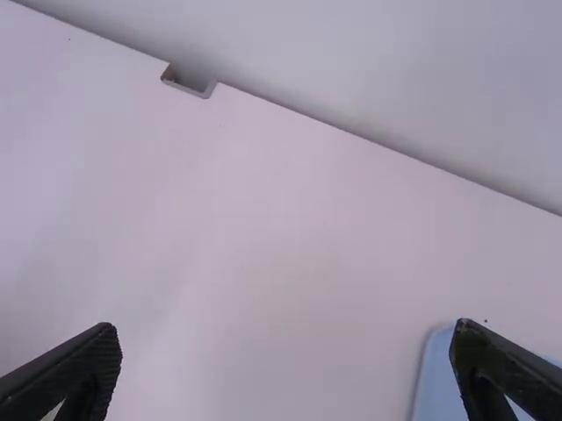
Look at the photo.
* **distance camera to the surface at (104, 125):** 38.5 cm
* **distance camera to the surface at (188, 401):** 29.9 cm
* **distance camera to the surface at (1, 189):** 34.3 cm
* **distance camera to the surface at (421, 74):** 34.4 cm
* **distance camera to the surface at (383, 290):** 35.9 cm
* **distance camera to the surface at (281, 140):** 41.0 cm
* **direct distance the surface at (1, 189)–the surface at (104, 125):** 11.8 cm
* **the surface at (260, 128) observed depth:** 41.2 cm
